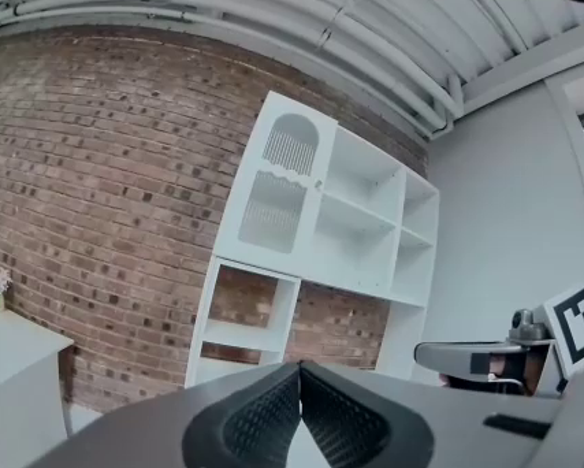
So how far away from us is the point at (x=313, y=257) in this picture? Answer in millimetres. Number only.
956
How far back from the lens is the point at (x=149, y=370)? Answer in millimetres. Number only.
694
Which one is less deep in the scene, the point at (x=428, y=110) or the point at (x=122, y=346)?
point at (x=122, y=346)
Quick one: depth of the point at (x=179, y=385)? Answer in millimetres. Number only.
725
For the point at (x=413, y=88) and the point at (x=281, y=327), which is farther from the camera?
point at (x=413, y=88)
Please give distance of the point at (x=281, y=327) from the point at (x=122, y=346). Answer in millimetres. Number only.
724
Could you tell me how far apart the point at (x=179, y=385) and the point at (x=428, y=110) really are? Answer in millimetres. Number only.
2121
